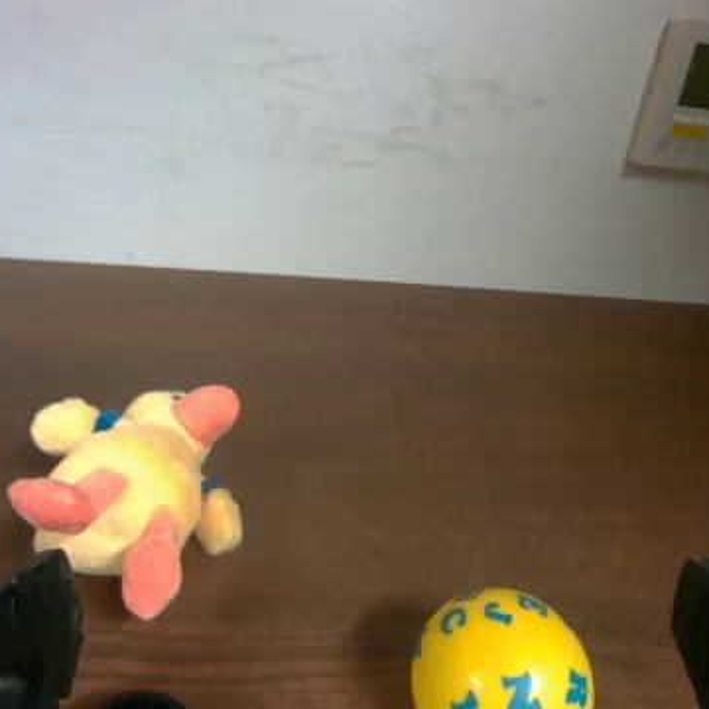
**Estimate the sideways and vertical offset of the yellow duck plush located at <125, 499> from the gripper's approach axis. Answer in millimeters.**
Move 108 millimeters to the left and 94 millimeters down.

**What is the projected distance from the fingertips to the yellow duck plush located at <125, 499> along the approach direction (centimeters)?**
14.3 centimeters more.

